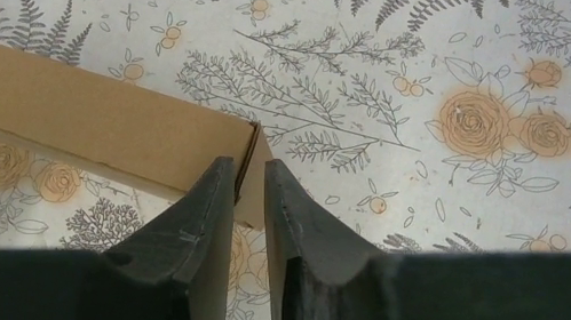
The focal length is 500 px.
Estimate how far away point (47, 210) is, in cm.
29.5
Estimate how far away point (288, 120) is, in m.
0.303
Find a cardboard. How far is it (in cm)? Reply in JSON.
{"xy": [123, 132], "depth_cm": 16.4}
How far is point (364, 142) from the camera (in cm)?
29.5
